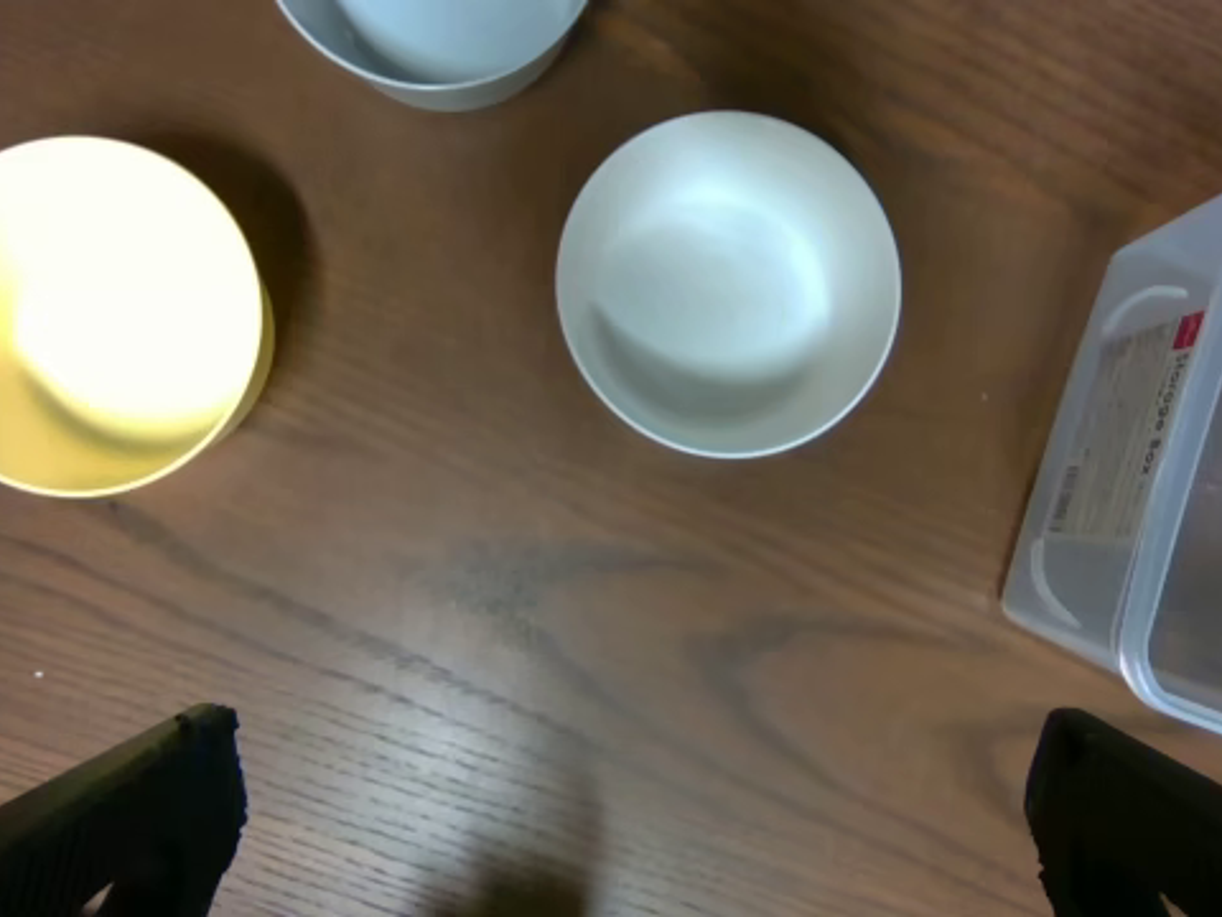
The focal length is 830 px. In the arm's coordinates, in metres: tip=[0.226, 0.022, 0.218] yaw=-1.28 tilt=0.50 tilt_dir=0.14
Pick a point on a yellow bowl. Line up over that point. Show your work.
Yellow bowl: pixel (77, 304)
Where the gripper would land: (573, 571)
Error right in the image ≈ -0.189 m
Error up in the image ≈ 0.100 m
Image right, in the arm's axes = (cos(yaw), sin(yaw)) = (cos(-1.28), sin(-1.28)) = (0.287, -0.958)
Image up, in the arm's axes = (-sin(yaw), cos(yaw)) = (0.958, 0.287)
Move = error right · image right + error up · image up = -0.189 · (0.287, -0.958) + 0.100 · (0.958, 0.287) = (0.042, 0.210) m
New position = tip + move = (0.226, 0.022) + (0.042, 0.210) = (0.268, 0.232) m
Distance to move = √(0.042² + 0.210²) = 0.214 m
Lined up before the move (within 0.02 m)? 0.214 ≥ 0.02, so no
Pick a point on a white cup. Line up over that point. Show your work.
White cup: pixel (451, 54)
Where the gripper would land: (573, 571)
Error right in the image ≈ -0.050 m
Error up in the image ≈ 0.203 m
Image right, in the arm's axes = (cos(yaw), sin(yaw)) = (cos(-1.28), sin(-1.28)) = (0.287, -0.958)
Image up, in the arm's axes = (-sin(yaw), cos(yaw)) = (0.958, 0.287)
Move = error right · image right + error up · image up = -0.050 · (0.287, -0.958) + 0.203 · (0.958, 0.287) = (0.180, 0.106) m
New position = tip + move = (0.226, 0.022) + (0.180, 0.106) = (0.406, 0.128) m
Distance to move = √(0.180² + 0.106²) = 0.209 m
Lined up before the move (within 0.02 m)? 0.209 ≥ 0.02, so no
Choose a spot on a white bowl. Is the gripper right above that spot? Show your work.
White bowl: pixel (729, 266)
Where the gripper would land: (573, 571)
Error right in the image ≈ 0.060 m
Error up in the image ≈ 0.121 m
Image right, in the arm's axes = (cos(yaw), sin(yaw)) = (cos(-1.28), sin(-1.28)) = (0.287, -0.958)
Image up, in the arm's axes = (-sin(yaw), cos(yaw)) = (0.958, 0.287)
Move = error right · image right + error up · image up = 0.060 · (0.287, -0.958) + 0.121 · (0.958, 0.287) = (0.133, -0.023) m
New position = tip + move = (0.226, 0.022) + (0.133, -0.023) = (0.359, -0.001) m
Distance to move = √(0.133² + (-0.023)²) = 0.135 m
Lined up (within 0.02 m)? 0.135 ≥ 0.02, so no
